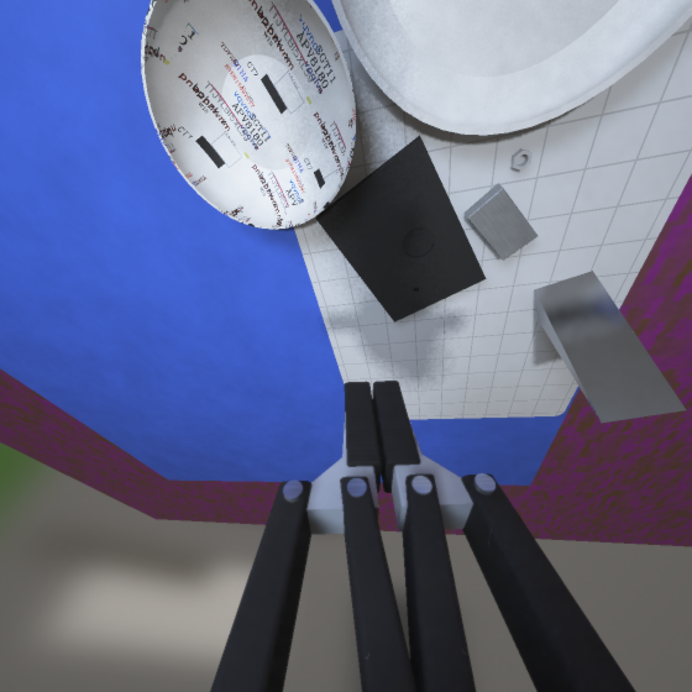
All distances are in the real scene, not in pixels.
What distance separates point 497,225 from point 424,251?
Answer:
about 6.6 cm
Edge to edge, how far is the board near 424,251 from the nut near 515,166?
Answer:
about 5.1 cm
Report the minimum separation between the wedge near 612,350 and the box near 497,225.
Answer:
about 6.4 cm
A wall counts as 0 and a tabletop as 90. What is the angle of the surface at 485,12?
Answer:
about 90 deg
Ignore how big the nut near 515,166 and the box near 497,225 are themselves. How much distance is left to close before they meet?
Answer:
about 1.4 cm
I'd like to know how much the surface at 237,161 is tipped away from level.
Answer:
about 24 deg
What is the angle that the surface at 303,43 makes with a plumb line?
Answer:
about 59 deg
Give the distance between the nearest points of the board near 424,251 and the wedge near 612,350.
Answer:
about 6.0 cm
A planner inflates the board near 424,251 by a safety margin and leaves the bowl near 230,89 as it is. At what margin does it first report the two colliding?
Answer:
about 1.7 cm
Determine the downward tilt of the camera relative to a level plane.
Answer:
about 46 deg
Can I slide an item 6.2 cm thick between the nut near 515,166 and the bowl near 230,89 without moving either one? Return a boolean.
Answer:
true
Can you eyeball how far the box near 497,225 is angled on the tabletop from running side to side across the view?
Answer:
about 41 deg
